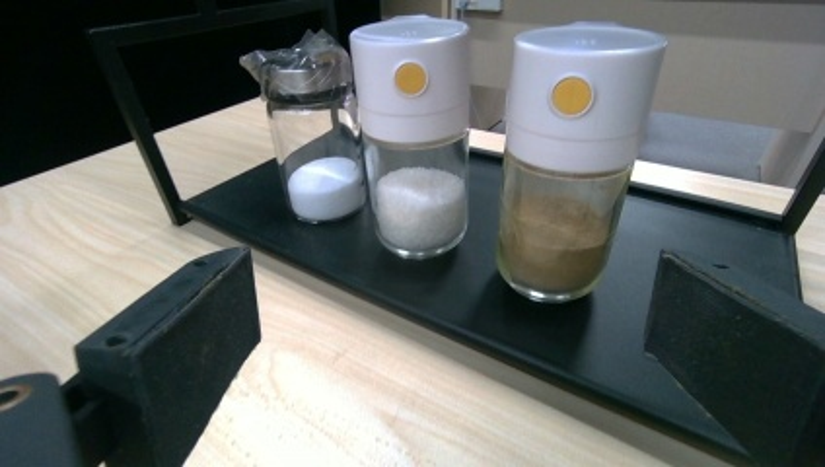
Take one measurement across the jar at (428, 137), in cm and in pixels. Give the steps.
Actual size ~ 5.6 cm
Edge pixels: (362, 137), (467, 137)
Apparent size = 467 - 362 = 105 px
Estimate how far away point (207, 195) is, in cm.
34.1
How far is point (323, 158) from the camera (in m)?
0.276
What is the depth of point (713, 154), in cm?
186.8
